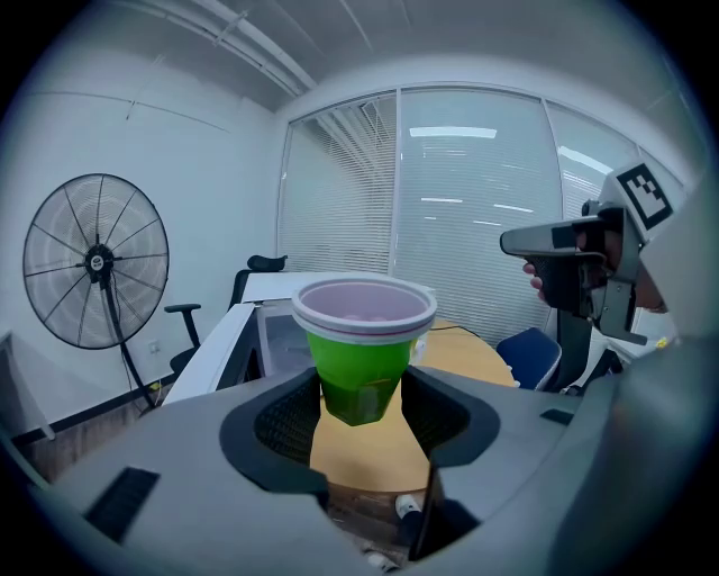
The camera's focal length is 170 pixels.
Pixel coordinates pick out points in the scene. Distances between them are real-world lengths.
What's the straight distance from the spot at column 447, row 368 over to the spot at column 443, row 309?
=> 63.2 cm
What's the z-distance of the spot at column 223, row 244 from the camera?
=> 126.8 cm
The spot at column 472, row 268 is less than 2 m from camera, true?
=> yep
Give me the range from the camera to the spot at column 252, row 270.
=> 133.1 cm
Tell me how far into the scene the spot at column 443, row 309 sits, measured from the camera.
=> 106.9 cm
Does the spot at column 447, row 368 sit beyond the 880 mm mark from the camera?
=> nope
